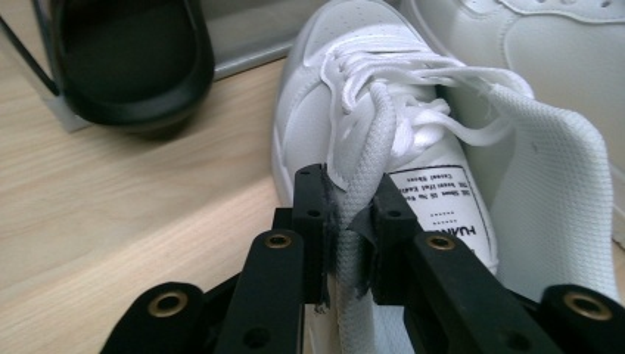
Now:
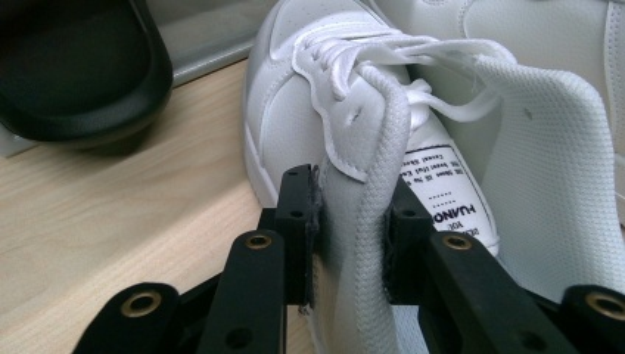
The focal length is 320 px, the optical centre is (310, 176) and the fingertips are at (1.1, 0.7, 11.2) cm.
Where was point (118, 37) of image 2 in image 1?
[170, 32]
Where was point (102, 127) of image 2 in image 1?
[147, 116]
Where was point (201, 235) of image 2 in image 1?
[223, 221]
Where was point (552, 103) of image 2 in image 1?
[554, 141]
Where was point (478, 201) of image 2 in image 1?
[480, 224]
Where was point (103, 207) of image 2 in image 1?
[143, 186]
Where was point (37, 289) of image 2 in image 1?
[83, 250]
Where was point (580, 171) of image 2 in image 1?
[576, 210]
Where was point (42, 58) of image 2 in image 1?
[104, 47]
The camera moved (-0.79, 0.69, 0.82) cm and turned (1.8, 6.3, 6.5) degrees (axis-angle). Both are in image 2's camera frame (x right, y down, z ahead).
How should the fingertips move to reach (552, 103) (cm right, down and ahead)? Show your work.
Same point in image 1: (554, 141)
Lens distortion: small
Without the rotation = (554, 141) rotated by (-1.8, -6.3, -6.5) degrees = (497, 130)
Shift in x = 497 - 552 = -55 px
Pixels from centre = 497 - 310 = 187 px
Depth = (focal length · move right - pixels from centre · move ahead) / shift = (320 · (-0.79) - 187 · 0.82) / (-55) = (-252.8 - 153.34) / (-55) = -406.14 / (-55) = 7.4 cm
Right of the camera = (x - centre x) · depth / focal length = (552 - 310) · 7.4 / 320 = 5.6 cm
Down from the camera = (y - centre y) · depth / focal length = (103 - 176) · 7.4 / 320 = -1.7 cm
From the fingertips = (right, down, depth) - fingertips = (5.6, -1.7, 7.4) - (1.1, 0.7, 11.2) = (4.5, -2.4, -3.8) cm
Between the fingers? no
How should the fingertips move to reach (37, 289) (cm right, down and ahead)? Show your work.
Same point in image 1: (83, 250)
Lens distortion: small
Without the rotation = (83, 250) rotated by (-1.8, -6.3, -6.5) degrees = (35, 298)
Shift in y = 298 - 289 = 9 px, too small to triangulate
Depth by eye ≈ 14.2 cm
Right of the camera = (x - centre x) · depth / focal length = (37 - 310) · 14.2 / 320 = -12.1 cm
Down from the camera = (y - centre y) · depth / focal length = (289 - 176) · 14.2 / 320 = 5.0 cm
From the fingertips = (right, down, depth) - fingertips = (-12.1, 5.0, 14.2) - (1.1, 0.7, 11.2) = (-13.2, 4.3, 3.0) cm
Between the fingers? no
